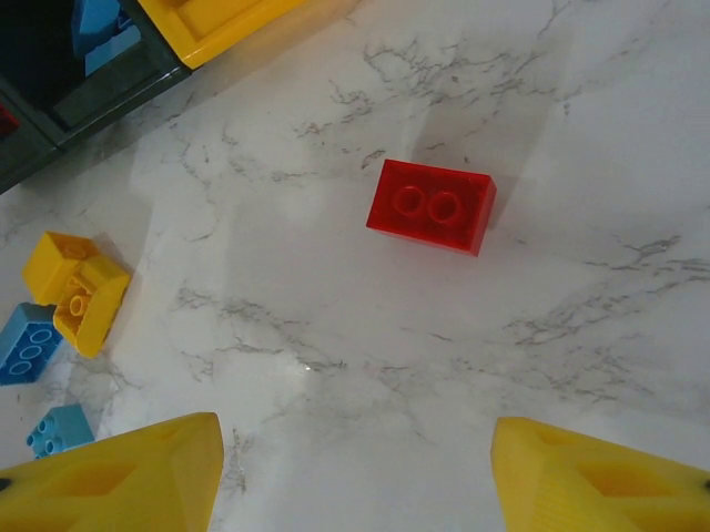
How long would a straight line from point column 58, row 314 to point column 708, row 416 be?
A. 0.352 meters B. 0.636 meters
A. 0.352 meters
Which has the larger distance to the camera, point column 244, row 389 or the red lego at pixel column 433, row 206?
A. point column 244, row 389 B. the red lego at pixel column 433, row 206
A. point column 244, row 389
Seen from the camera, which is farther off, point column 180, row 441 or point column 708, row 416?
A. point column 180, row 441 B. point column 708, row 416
B. point column 708, row 416
